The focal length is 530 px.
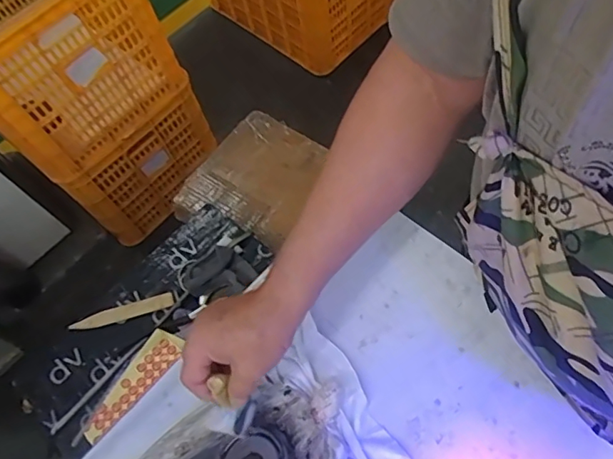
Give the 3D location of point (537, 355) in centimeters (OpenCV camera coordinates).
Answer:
(15.8, 8.6, 34.9)

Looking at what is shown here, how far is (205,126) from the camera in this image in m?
1.618

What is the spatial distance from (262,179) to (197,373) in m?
0.545

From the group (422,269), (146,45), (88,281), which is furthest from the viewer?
(88,281)

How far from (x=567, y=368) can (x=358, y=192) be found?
0.209m

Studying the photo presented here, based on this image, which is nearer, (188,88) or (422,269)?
(422,269)

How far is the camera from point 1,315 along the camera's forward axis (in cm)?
149.6

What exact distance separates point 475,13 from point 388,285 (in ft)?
1.284

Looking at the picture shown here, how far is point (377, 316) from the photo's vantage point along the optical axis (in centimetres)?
62.6

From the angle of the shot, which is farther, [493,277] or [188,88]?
[188,88]

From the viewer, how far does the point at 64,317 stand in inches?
65.14

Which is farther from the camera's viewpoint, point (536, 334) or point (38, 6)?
point (38, 6)

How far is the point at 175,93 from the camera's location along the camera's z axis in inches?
56.39

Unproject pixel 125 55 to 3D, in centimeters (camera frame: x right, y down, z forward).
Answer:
(-41.9, -40.5, 125.2)

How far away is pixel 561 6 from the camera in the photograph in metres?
0.210

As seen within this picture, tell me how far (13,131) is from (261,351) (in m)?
0.940

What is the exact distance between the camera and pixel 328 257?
0.461 m

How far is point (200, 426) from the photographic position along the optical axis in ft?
1.907

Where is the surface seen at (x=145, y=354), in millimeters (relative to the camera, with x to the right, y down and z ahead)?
(-224, 175, 749)

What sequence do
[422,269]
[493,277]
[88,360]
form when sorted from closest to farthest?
[493,277]
[422,269]
[88,360]

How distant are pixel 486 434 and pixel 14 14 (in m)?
1.764

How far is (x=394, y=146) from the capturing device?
0.435 meters

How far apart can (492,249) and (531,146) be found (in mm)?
121
